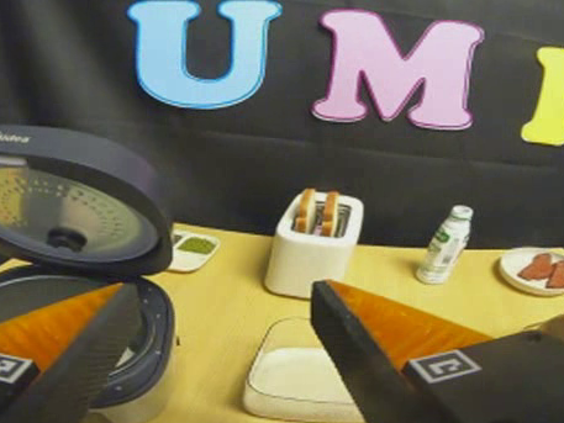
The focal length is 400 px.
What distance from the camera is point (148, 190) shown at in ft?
0.918

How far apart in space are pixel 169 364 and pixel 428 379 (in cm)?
31.7

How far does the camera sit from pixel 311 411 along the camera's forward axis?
0.367 m

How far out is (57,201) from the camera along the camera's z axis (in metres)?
0.314

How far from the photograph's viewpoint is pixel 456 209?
0.674 meters

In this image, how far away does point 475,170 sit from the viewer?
823 millimetres

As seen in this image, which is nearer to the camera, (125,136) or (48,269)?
(48,269)

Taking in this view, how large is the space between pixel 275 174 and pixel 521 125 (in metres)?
0.584

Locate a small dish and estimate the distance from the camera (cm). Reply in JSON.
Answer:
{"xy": [193, 249], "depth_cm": 79.8}

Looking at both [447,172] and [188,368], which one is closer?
[188,368]

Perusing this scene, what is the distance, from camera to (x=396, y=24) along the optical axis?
686mm

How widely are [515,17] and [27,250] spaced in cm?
101.4

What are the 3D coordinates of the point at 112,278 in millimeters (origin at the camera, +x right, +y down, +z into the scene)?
(-189, 95, 420)

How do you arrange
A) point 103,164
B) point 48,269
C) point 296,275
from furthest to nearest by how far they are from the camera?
point 296,275
point 48,269
point 103,164

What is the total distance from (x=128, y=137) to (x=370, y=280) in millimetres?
629

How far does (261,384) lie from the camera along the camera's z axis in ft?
1.442

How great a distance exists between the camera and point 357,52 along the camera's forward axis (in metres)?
0.720

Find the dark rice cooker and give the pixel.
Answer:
[127, 344]

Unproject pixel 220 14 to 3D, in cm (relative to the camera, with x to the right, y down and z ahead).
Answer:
(-11.8, -45.0, 69.3)
